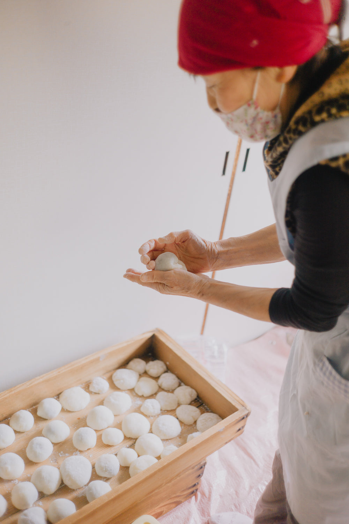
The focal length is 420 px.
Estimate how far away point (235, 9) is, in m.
0.44
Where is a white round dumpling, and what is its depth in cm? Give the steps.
Pixel: (168, 262)
Endpoints: (155, 260), (185, 264)
Span in pixels = √((185 − 155)² + (264 − 260)²) = 30 px
Physical span ≈ 5.2 cm
Distance = focal length × physical span ÷ span in pixels = 420 × 5.2 ÷ 30 = 72.8 cm
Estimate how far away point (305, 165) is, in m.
0.46
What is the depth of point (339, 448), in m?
0.57
